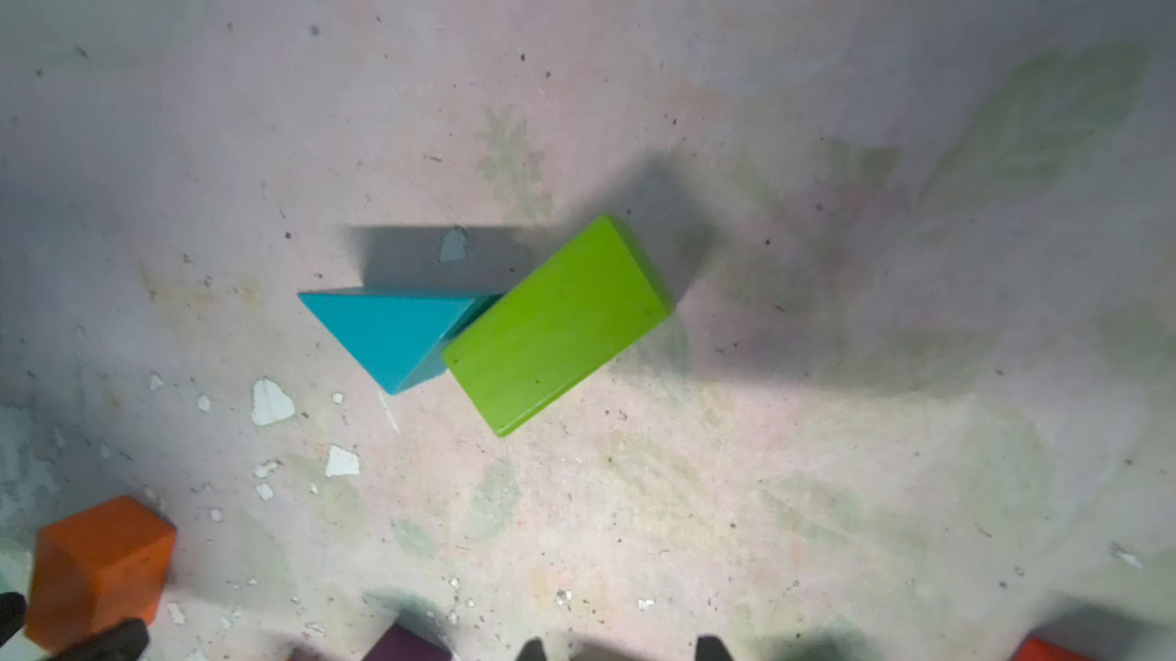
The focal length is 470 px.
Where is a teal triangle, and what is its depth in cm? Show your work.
Position in the image: (393, 331)
Endpoints: (394, 394), (399, 294)
Span in pixels = sqrt((399 - 394)^2 + (394 - 294)^2) = 100 px
Real span: about 2.8 cm
Distance = focal length * real span / span in pixels = 470 * 2.8 / 100 = 13.2 cm
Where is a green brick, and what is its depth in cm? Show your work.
Position in the image: (593, 299)
Endpoints: (523, 281), (592, 371)
Span in pixels = sqrt((592 - 523)^2 + (371 - 281)^2) = 113 px
Real span: about 2.9 cm
Distance = focal length * real span / span in pixels = 470 * 2.9 / 113 = 12.1 cm
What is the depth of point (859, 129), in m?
0.129
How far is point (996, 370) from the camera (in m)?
0.137
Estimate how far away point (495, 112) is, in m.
0.145
